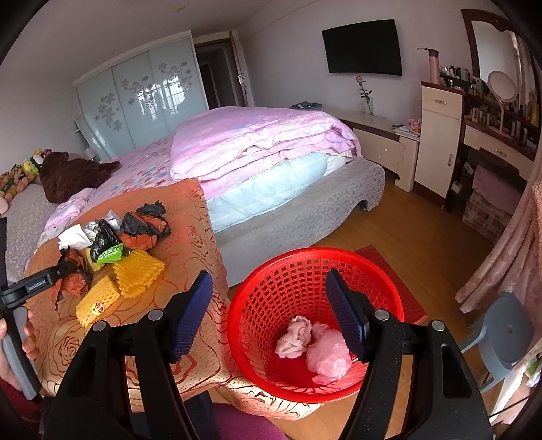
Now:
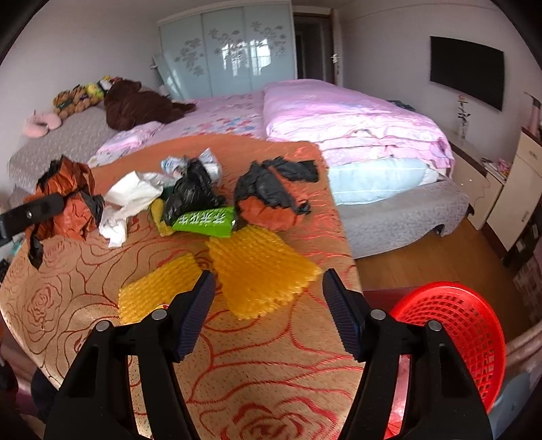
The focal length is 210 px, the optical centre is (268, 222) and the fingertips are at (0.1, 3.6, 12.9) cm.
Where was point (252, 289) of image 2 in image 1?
[130, 281]
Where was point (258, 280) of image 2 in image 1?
[135, 278]
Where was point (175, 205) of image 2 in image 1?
[95, 250]
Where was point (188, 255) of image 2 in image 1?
[105, 275]
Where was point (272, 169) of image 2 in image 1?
[134, 214]
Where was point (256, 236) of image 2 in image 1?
[135, 255]
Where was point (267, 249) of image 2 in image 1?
[140, 260]
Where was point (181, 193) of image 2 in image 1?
[97, 242]
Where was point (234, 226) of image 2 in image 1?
[123, 253]
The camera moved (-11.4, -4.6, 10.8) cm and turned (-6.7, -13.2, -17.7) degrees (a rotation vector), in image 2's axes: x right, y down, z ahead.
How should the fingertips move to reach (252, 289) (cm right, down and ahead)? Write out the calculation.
In image 1: (130, 281)
Lens distortion: large, but it mostly cancels out here
Without the rotation = (130, 281) rotated by (6.7, 13.2, 17.7) degrees = (186, 218)
Disparity in y = 218 - 289 = -71 px
Pixels from centre = 218 - 222 = -4 px
Depth = (focal length × move down - pixels from centre × move ahead) / disparity = (210 × (-4.6) - (-4) × 10.8) / (-71) = (-966 - (-43.2)) / (-71) = -922.8 / (-71) = 13.0 cm
Right of the camera ≈ -1.1 cm
Down from the camera ≈ 4.3 cm
From the fingertips = (right, down, depth) - fingertips = (-1.1, 4.3, 13.0) - (0.1, 3.6, 12.9) = (-1.2, 0.7, 0.1) cm
Would closing now pinch that exact spot? yes
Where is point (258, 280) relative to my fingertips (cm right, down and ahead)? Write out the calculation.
In image 1: (135, 278)
Lens distortion: too large to triangulate
Depth ≈ 13.7 cm
Right of the camera = (x - centre x) × depth / focal length = (258 - 268) × 13.7 / 210 = -0.7 cm
Down from the camera = (y - centre y) × depth / focal length = (280 - 222) × 13.7 / 210 = 3.8 cm
From the fingertips = (right, down, depth) - fingertips = (-0.7, 3.8, 13.7) - (0.1, 3.6, 12.9) = (-0.8, 0.2, 0.8) cm
Would closing now pinch that exact spot? maybe
